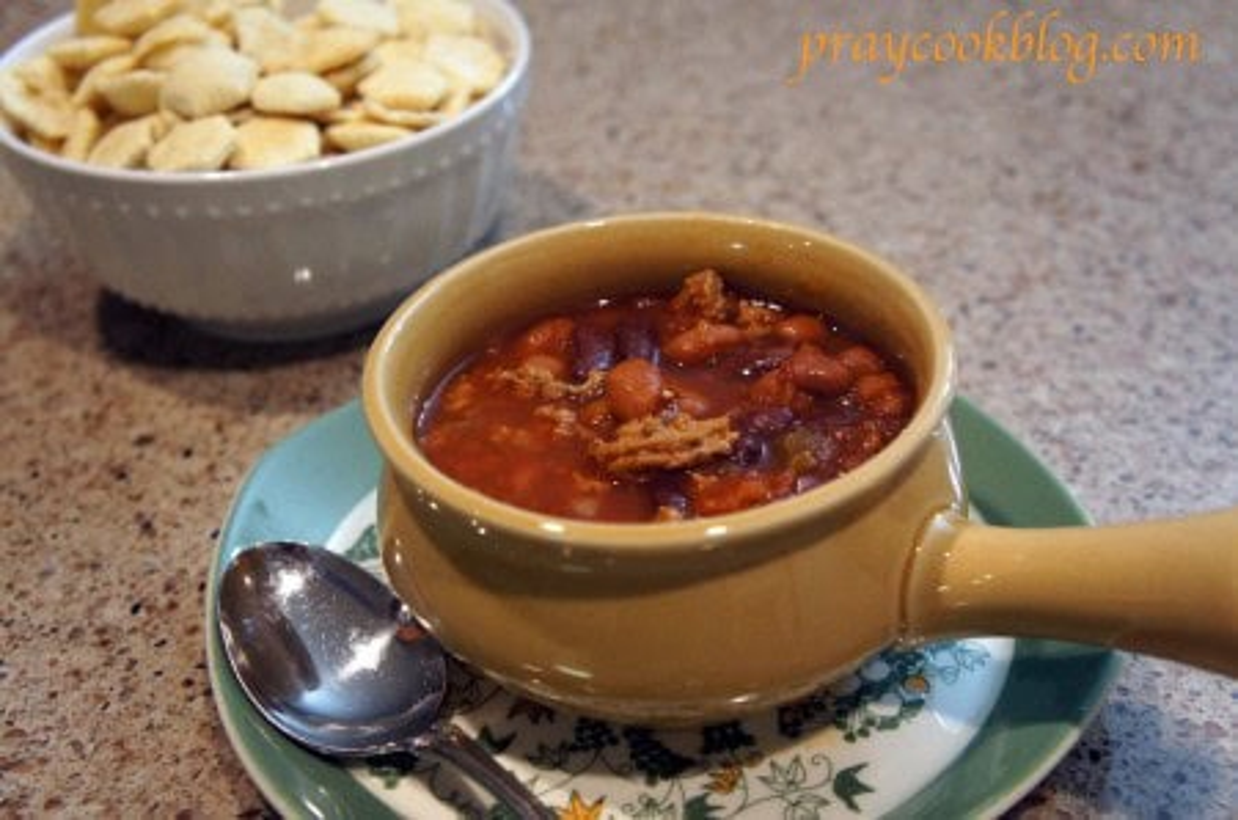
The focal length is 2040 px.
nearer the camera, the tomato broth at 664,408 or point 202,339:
tomato broth at 664,408
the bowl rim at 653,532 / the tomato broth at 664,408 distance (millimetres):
62
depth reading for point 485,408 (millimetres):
453
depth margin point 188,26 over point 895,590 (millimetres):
175
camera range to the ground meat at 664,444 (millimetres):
420
